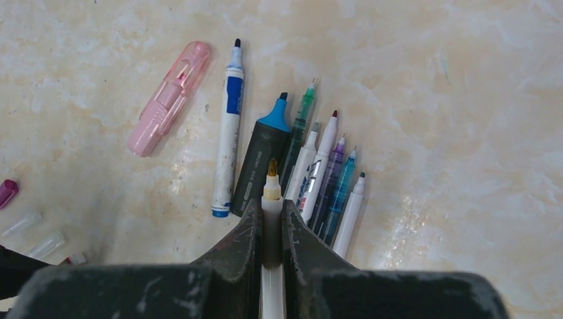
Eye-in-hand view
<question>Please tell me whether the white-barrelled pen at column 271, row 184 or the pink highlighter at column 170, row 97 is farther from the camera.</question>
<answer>the pink highlighter</answer>
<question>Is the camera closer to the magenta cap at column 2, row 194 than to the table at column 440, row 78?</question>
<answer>no</answer>
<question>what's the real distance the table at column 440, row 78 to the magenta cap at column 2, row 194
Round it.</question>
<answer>41 cm</answer>
